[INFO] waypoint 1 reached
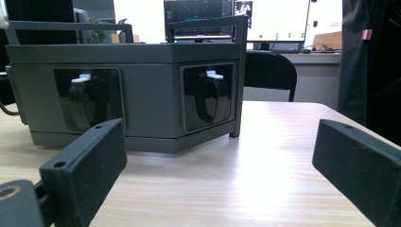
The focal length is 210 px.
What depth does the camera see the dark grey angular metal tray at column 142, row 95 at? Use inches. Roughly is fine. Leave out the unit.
10

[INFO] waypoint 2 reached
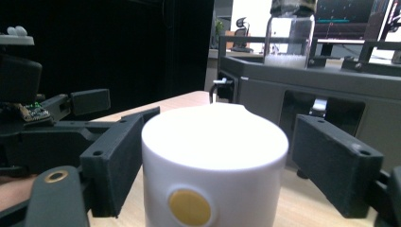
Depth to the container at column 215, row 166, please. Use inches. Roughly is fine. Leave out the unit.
3

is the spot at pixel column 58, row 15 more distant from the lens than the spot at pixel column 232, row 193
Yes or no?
Yes.

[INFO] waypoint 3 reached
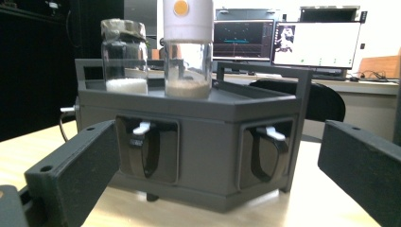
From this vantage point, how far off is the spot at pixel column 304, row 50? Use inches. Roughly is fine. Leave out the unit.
66

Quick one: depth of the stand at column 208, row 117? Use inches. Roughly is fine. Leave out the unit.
8

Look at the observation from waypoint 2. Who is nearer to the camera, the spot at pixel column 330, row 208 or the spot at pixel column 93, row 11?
spot at pixel column 330, row 208

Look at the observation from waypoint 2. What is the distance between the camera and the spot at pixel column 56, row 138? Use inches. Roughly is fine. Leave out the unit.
6

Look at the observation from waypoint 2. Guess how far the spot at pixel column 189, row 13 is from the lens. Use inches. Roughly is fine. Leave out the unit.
61

